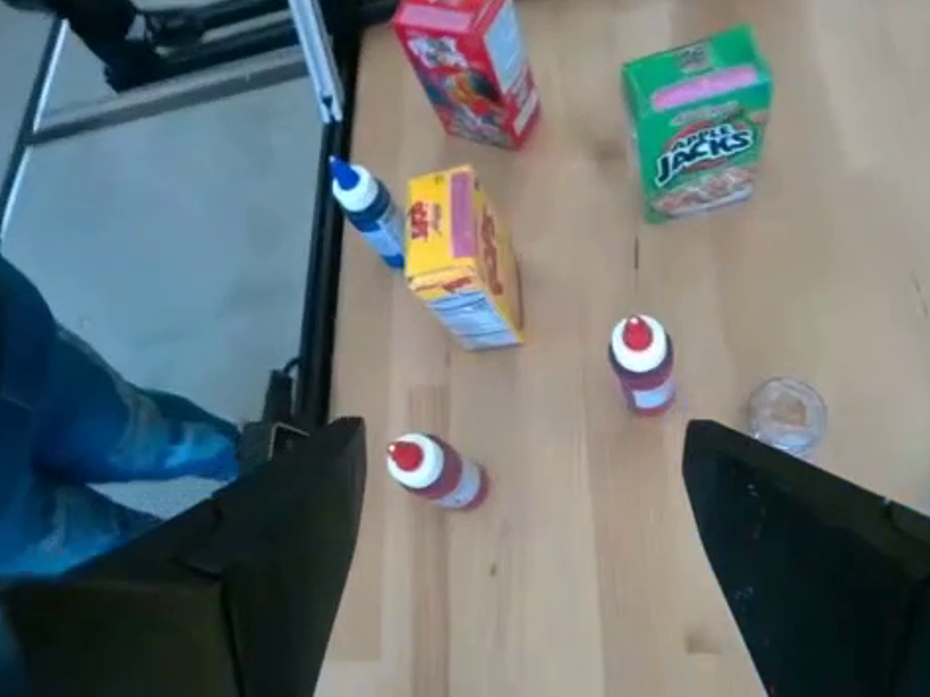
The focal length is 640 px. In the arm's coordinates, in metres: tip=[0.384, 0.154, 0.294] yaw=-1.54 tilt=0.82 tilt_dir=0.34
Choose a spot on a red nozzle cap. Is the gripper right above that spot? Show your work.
Red nozzle cap: at (406, 451)
Where the gripper would land: (652, 565)
Error right in the picture ≈ -0.113 m
Error up in the picture ≈ 0.053 m
Picture right, in the arm's axes = (cos(yaw), sin(yaw)) = (cos(-1.54), sin(-1.54)) = (0.031, -1.000)
Picture up, in the arm's axes = (-sin(yaw), cos(yaw)) = (1.000, 0.031)
Move = error right · picture right + error up · picture up = -0.113 · (0.031, -1.000) + 0.053 · (1.000, 0.031) = (0.049, 0.115) m
New position = tip + move = (0.384, 0.154) + (0.049, 0.115) = (0.433, 0.269) m
Length of the move = √(0.049² + 0.115²) = 0.125 m
Lined up (within 0.02 m)? 0.125 ≥ 0.02, so no
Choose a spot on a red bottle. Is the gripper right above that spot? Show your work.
Red bottle: at (639, 335)
Where the gripper would land: (652, 565)
Error right in the picture ≈ 0.011 m, ignoring height (the point only appears left of the landing spot because of the viewpoint)
Error up in the picture ≈ 0.104 m
Picture right, in the arm's axes = (cos(yaw), sin(yaw)) = (cos(-1.54), sin(-1.54)) = (0.031, -1.000)
Picture up, in the arm's axes = (-sin(yaw), cos(yaw)) = (1.000, 0.031)
Move = error right · picture right + error up · picture up = 0.011 · (0.031, -1.000) + 0.104 · (1.000, 0.031) = (0.104, -0.008) m
New position = tip + move = (0.384, 0.154) + (0.104, -0.008) = (0.488, 0.146) m
Length of the move = √(0.104² + (-0.008)²) = 0.104 m
Lined up (within 0.02 m)? 0.104 ≥ 0.02, so no
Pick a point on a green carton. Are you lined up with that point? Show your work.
Green carton: at (700, 85)
Where the gripper would land: (652, 565)
Error right in the picture ≈ 0.058 m
Error up in the picture ≈ 0.232 m
Picture right, in the arm's axes = (cos(yaw), sin(yaw)) = (cos(-1.54), sin(-1.54)) = (0.031, -1.000)
Picture up, in the arm's axes = (-sin(yaw), cos(yaw)) = (1.000, 0.031)
Move = error right · picture right + error up · picture up = 0.058 · (0.031, -1.000) + 0.232 · (1.000, 0.031) = (0.234, -0.051) m
New position = tip + move = (0.384, 0.154) + (0.234, -0.051) = (0.618, 0.103) m
Length of the move = √(0.234² + (-0.051)²) = 0.239 m
Lined up (within 0.02 m)? 0.239 ≥ 0.02, so no
